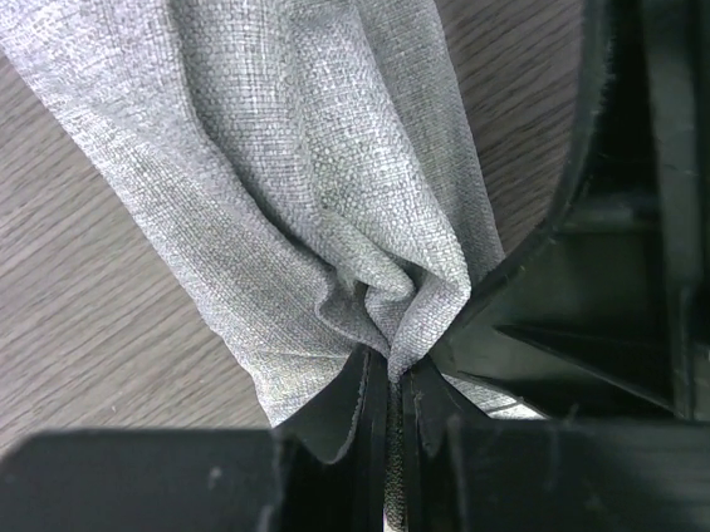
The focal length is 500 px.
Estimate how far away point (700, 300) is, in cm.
7.6
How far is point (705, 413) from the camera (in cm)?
8.4
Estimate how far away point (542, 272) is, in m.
0.10
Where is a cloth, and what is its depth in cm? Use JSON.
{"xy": [274, 127], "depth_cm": 11.2}
